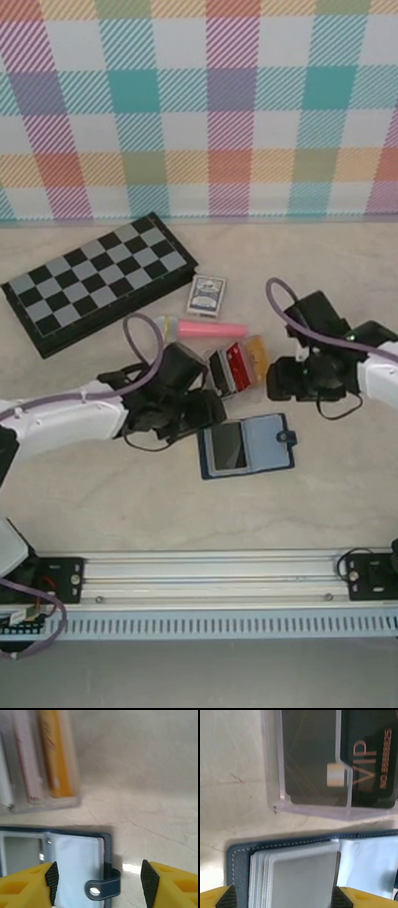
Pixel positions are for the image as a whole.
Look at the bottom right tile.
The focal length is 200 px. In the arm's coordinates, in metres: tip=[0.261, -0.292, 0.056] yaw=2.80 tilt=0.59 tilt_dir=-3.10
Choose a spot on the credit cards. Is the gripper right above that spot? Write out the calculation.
Credit cards: at (367, 749)
Going straight down, the gripper lands at: (259, 872)
Error right in the image: about 0.039 m
Error up in the image: about 0.066 m
Image right, in the arm's axes = (cos(yaw), sin(yaw)) = (cos(2.80), sin(2.80)) = (-0.942, 0.335)
Image up, in the arm's axes = (-sin(yaw), cos(yaw)) = (-0.335, -0.942)
Move = error right * image right + error up * image up = 0.039 * (-0.942, 0.335) + 0.066 * (-0.335, -0.942) = (-0.059, -0.049) m
New position = tip + move = (0.261, -0.292) + (-0.059, -0.049) = (0.202, -0.341) m
Length of the move = sqrt((-0.059)^2 + (-0.049)^2) = 0.077 m
Lined up (within 0.02 m)? 0.077 >= 0.02, so no
